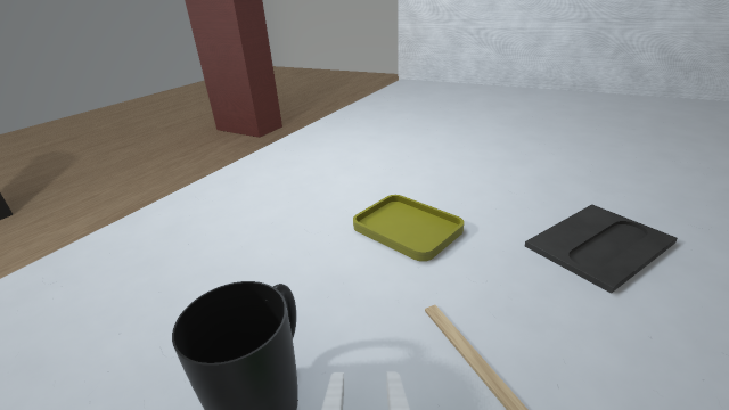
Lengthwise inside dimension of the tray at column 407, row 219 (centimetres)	13.6
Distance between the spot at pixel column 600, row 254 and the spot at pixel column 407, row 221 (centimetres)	26.8
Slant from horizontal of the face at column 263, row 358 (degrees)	90
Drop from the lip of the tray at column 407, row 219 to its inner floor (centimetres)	1.1
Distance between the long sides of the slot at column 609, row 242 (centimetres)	4.3
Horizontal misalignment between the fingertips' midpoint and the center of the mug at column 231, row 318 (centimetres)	18.7
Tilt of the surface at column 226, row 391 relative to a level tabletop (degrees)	89
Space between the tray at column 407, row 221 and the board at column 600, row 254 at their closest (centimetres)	8.7
